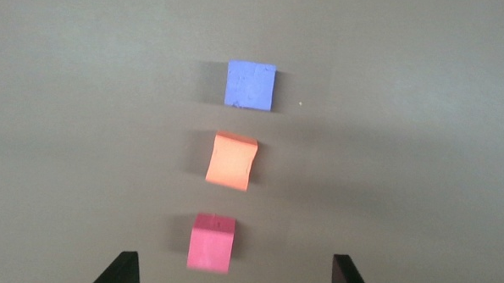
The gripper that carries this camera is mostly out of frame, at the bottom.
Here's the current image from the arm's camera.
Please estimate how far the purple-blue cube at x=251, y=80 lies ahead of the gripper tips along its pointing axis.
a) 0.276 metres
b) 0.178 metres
a
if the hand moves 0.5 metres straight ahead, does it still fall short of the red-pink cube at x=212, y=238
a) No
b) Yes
a
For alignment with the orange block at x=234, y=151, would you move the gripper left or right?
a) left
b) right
a
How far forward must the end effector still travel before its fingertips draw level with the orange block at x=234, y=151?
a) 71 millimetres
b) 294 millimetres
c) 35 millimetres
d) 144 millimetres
b
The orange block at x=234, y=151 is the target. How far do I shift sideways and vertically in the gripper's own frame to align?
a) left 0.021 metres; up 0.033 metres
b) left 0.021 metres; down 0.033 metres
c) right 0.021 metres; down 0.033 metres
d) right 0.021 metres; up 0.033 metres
a
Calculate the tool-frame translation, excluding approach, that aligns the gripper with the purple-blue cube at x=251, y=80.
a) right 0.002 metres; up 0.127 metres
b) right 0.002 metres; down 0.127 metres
a
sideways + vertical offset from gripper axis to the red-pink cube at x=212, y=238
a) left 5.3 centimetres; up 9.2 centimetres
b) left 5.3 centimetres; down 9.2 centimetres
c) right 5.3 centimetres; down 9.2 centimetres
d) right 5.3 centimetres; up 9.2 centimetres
b
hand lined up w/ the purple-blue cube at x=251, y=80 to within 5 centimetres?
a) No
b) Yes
a
